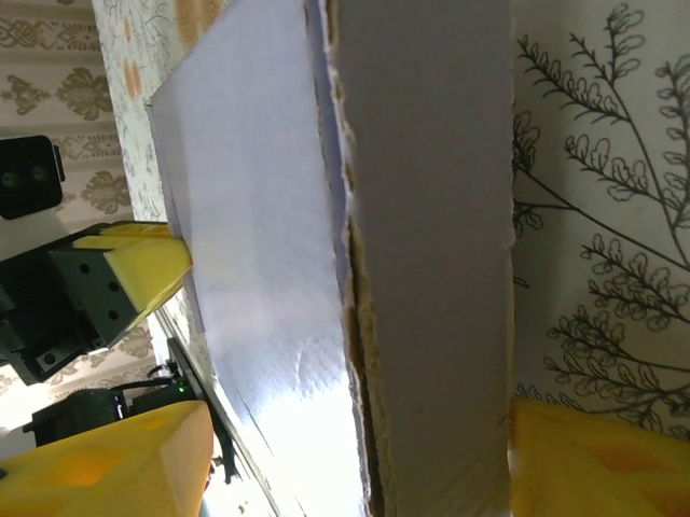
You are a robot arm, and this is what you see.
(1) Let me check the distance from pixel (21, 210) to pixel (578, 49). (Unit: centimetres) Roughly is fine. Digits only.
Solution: 27
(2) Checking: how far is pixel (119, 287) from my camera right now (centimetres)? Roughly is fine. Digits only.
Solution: 22
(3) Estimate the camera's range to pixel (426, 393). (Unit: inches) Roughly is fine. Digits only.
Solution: 3
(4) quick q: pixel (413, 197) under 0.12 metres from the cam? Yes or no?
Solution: Yes
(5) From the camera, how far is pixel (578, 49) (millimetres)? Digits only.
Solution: 74
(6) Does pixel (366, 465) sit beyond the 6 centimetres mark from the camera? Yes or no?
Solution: Yes
